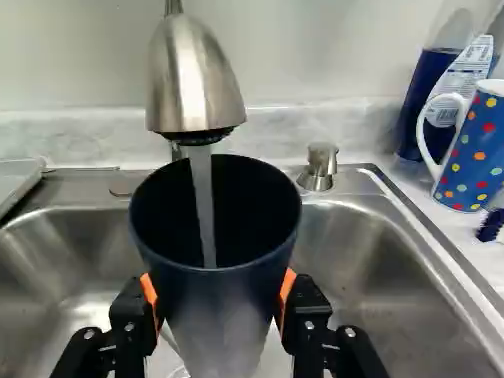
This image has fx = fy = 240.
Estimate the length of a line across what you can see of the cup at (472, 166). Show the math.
Actual size ~ 13.3 cm
Opposite edges: (472, 101), (472, 211)
Size in the image = 211 - 101 = 110 px
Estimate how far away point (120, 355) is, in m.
0.108
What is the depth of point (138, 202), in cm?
11.4
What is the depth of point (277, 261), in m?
0.093
